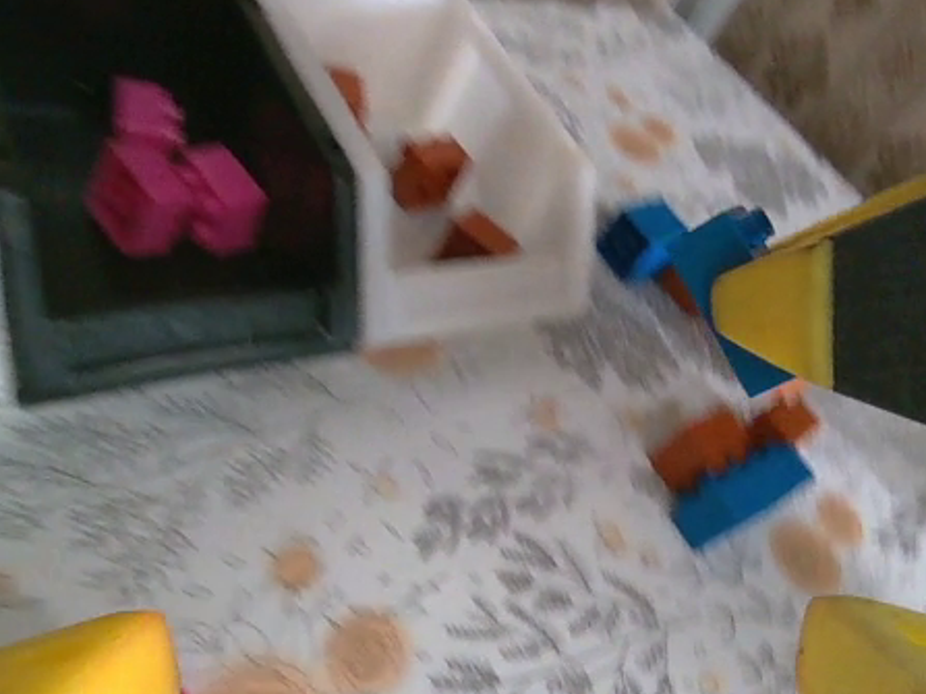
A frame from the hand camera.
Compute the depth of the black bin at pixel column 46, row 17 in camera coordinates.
I'd estimate 32 cm.
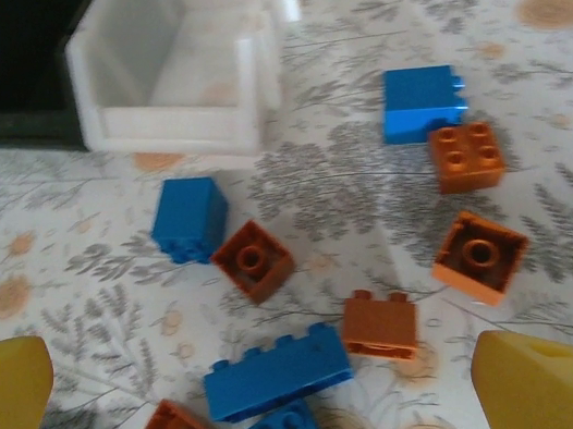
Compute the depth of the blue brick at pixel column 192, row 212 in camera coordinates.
I'd estimate 24 cm.
